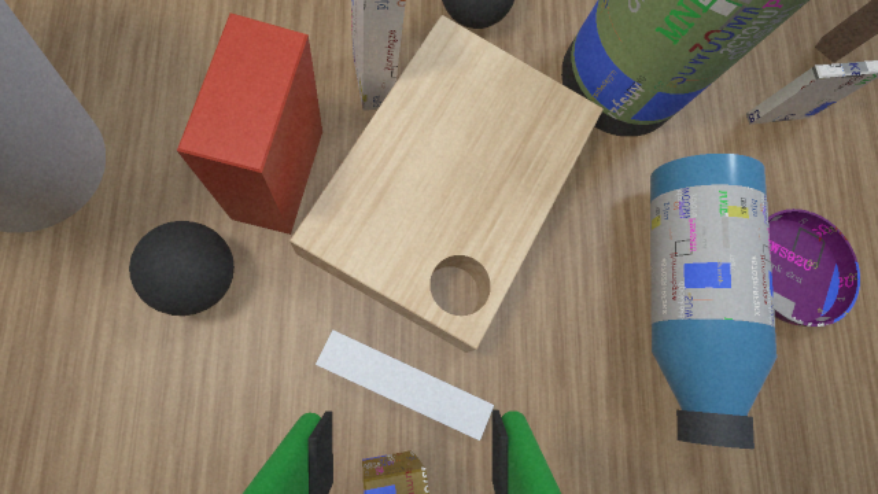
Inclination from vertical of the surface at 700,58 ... 0 deg
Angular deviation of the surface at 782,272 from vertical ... 90 deg
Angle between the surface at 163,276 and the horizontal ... 21 deg
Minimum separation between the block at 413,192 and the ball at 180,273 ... 2.5 cm
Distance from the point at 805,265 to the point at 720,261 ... 9.5 cm
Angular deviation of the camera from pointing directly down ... 16 deg
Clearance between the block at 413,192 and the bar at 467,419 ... 1.7 cm
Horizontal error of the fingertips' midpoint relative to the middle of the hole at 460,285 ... 6.4 cm
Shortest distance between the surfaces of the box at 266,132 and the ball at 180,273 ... 1.0 cm
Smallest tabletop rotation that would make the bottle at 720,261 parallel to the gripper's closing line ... 84 deg
